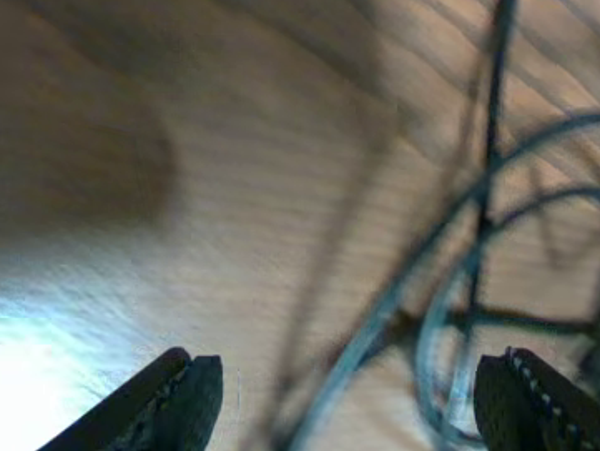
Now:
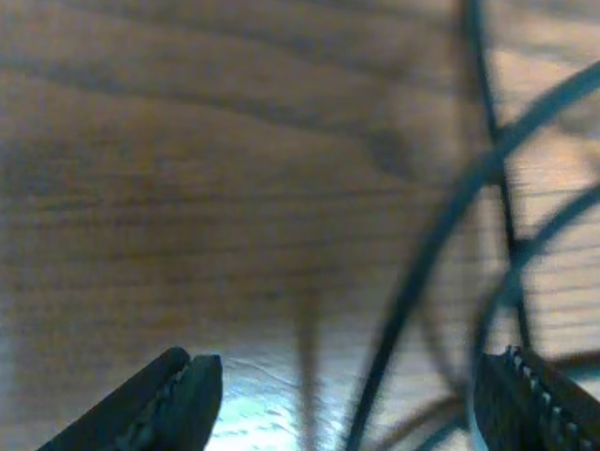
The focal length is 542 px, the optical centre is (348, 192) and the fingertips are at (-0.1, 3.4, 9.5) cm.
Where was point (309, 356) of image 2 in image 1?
[313, 266]
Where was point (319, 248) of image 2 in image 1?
[344, 185]
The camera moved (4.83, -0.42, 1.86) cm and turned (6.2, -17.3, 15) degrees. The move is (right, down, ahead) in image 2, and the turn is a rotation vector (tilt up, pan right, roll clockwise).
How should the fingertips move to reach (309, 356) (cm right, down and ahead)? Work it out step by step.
Same point in image 1: (313, 266)
Lens distortion: small
Without the rotation = (313, 266) rotated by (-6.2, 17.3, -15) degrees = (508, 315)
Parallax in x = 508 - 309 = 199 px
Pixels from centre = 508 - 348 = 160 px
Depth = (focal length × move right - pixels from centre × move ahead) / parallax = (542 × 4.83 - 160 × 1.86) / 199 = (2617.86 - 297.6) / 199 = 2320.26 / 199 = 11.7 cm
Right of the camera = (x - centre x) × depth / focal length = (309 - 348) × 11.7 / 542 = -0.8 cm
Down from the camera = (y - centre y) × depth / focal length = (356 - 192) × 11.7 / 542 = 3.5 cm
Offset = (right, down, depth) - fingertips = (-0.8, 3.5, 11.7) - (-0.1, 3.4, 9.5) = (-0.7, 0.1, 2.2) cm
Between the fingers? no
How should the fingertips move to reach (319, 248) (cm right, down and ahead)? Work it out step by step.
Same point in image 1: (344, 185)
Lens distortion: small
Without the rotation = (344, 185) rotated by (-6.2, 17.3, -15) degrees = (517, 224)
Parallax in x = 517 - 319 = 198 px
Pixels from centre = 517 - 348 = 169 px
Depth = (focal length × move right - pixels from centre × move ahead) / parallax = (542 × 4.83 - 169 × 1.86) / 198 = (2617.86 - 314.34) / 198 = 2303.52 / 198 = 11.6 cm
Right of the camera = (x - centre x) × depth / focal length = (319 - 348) × 11.6 / 542 = -0.6 cm
Down from the camera = (y - centre y) × depth / focal length = (248 - 192) × 11.6 / 542 = 1.2 cm
Offset = (right, down, depth) - fingertips = (-0.6, 1.2, 11.6) - (-0.1, 3.4, 9.5) = (-0.5, -2.2, 2.1) cm
Between the fingers? no
